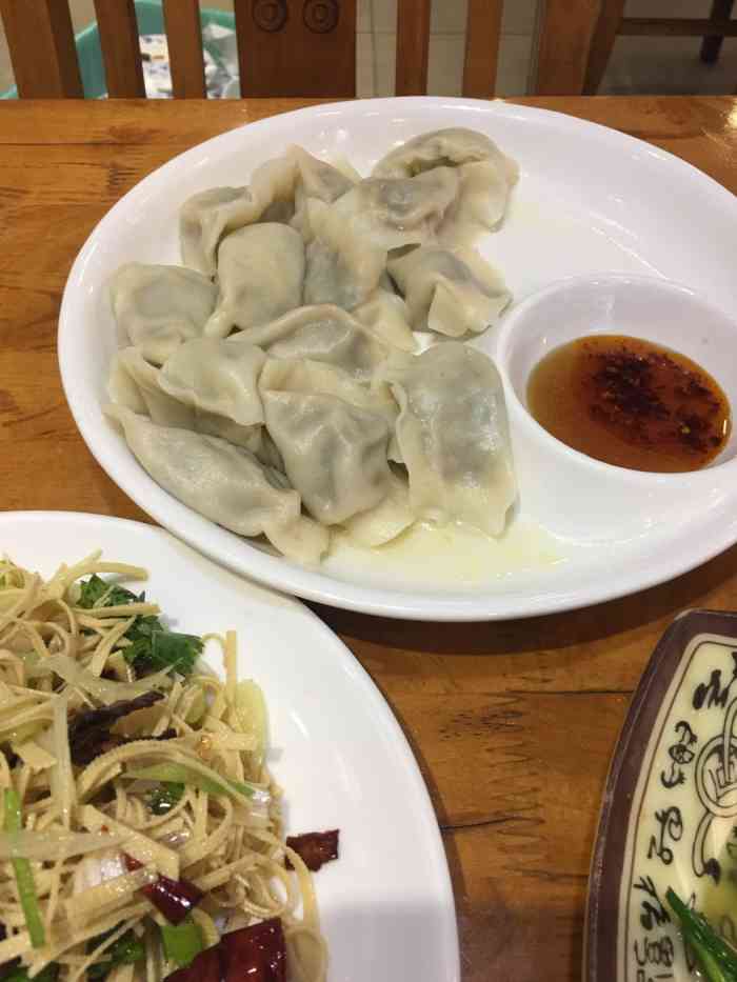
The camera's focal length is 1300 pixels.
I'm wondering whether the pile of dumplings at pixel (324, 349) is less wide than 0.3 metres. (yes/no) Yes.
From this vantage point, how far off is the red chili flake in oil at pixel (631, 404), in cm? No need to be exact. Around 48 centimetres.
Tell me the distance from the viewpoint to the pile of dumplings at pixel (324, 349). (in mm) I'd estimate 474 millimetres.
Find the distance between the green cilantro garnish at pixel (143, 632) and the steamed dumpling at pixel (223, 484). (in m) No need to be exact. roughly 0.06 metres
